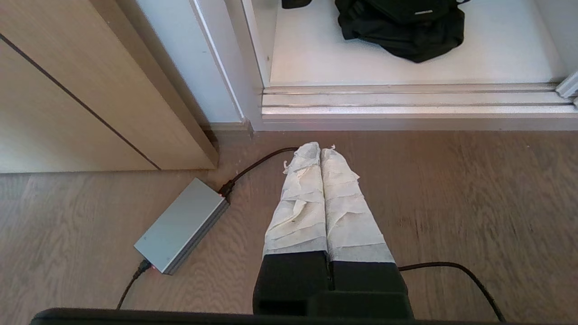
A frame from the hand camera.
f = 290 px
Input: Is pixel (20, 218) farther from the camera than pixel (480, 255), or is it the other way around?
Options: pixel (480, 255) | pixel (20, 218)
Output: pixel (20, 218)
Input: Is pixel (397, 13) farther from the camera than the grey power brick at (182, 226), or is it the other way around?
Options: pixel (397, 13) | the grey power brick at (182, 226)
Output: pixel (397, 13)
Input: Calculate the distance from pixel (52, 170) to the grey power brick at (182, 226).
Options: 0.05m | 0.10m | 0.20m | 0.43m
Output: 0.43m
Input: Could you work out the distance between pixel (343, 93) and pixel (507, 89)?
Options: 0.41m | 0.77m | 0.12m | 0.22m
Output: 0.41m
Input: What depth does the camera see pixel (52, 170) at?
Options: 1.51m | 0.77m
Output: 0.77m
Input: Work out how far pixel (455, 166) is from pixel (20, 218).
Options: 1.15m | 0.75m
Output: 1.15m
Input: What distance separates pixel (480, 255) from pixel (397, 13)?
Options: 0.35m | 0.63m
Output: 0.63m
